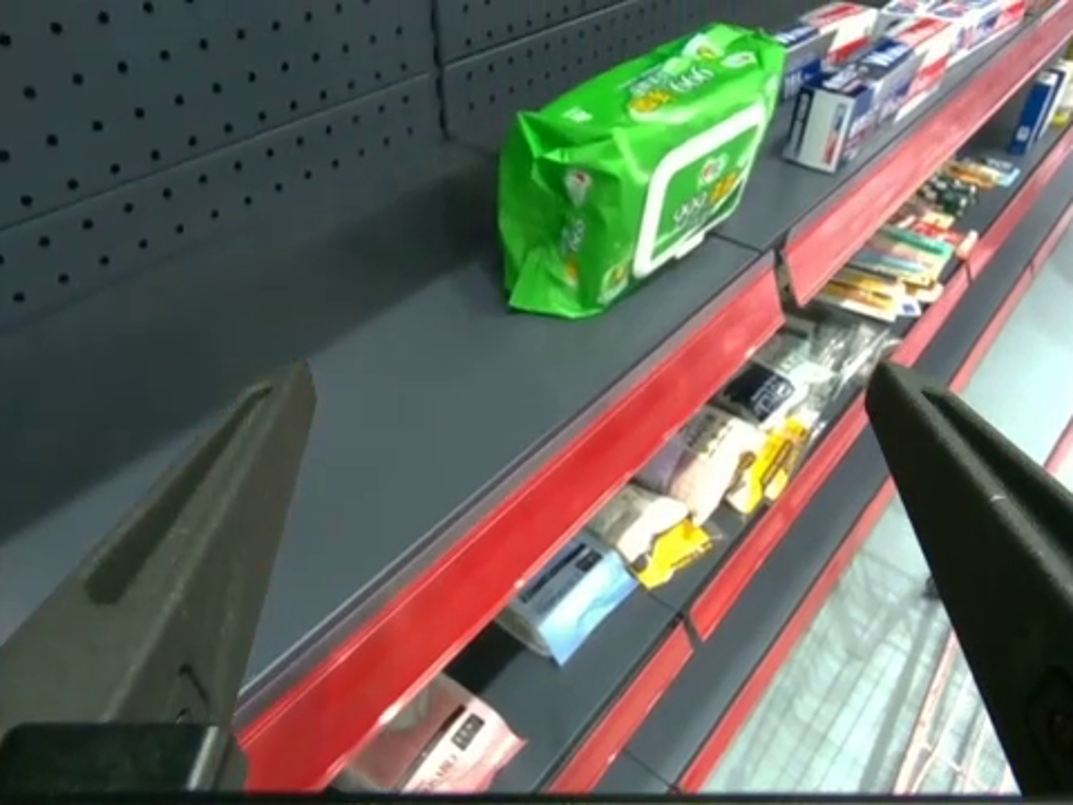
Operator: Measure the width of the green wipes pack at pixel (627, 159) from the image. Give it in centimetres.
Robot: 10.6 cm
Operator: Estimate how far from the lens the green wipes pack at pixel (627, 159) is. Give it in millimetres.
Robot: 349 mm
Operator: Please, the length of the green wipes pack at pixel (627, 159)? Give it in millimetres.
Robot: 181 mm
